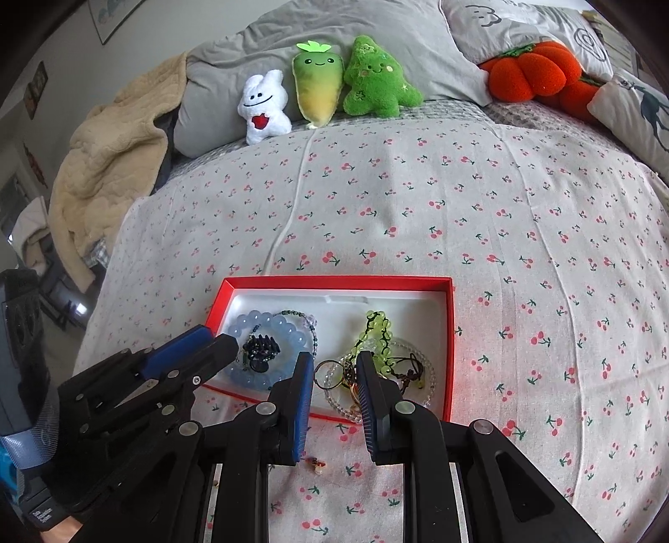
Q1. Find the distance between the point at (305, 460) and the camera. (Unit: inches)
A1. 6.3 inches.

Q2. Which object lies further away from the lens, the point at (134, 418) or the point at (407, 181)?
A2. The point at (407, 181).

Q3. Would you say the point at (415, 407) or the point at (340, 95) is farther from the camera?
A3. The point at (340, 95).

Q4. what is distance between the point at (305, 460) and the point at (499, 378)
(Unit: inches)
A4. 6.1 inches.

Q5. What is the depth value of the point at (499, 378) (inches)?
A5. 6.0 inches.

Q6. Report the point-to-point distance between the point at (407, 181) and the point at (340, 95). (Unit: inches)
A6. 13.5 inches.

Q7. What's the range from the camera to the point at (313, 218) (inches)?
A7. 11.7 inches.

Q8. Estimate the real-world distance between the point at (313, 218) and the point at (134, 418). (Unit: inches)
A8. 10.6 inches.

